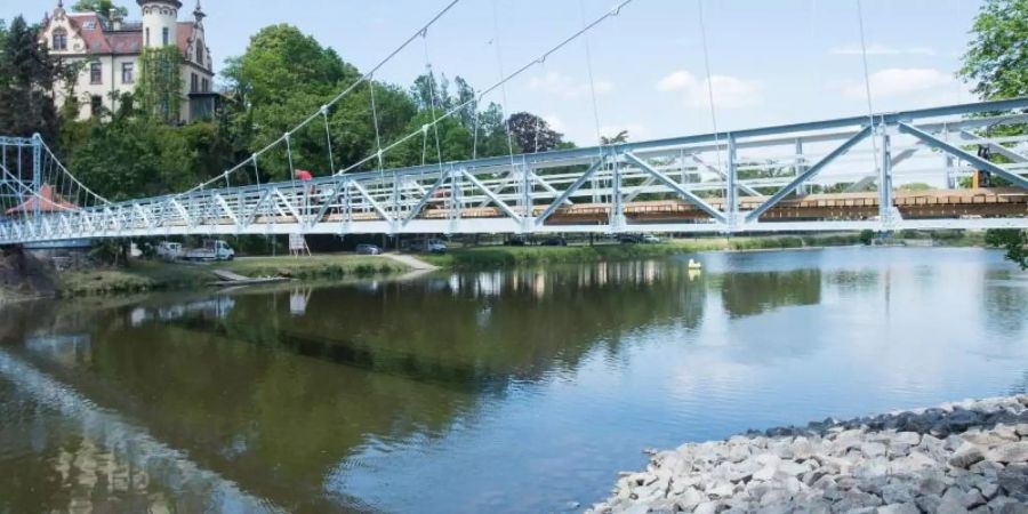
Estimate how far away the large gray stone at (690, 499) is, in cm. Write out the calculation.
Edges: (678, 508), (703, 492)
Real span ≈ 34.4 cm
Apparent span = √((703 − 678)² + (508 − 492)²) = 30 px
Focal length ≈ 860 px
Distance from the camera = focal length × real span / apparent span = 860 × 34.4 / 30 = 986.1 cm
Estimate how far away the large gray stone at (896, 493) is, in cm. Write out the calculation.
Edges: (882, 492), (913, 491)
Real span ≈ 34.0 cm
Apparent span = √((913 − 882)² + (492 − 491)²) = 31 px
Distance from the camera = focal length × real span / apparent span = 860 × 34.0 / 31 = 943.2 cm
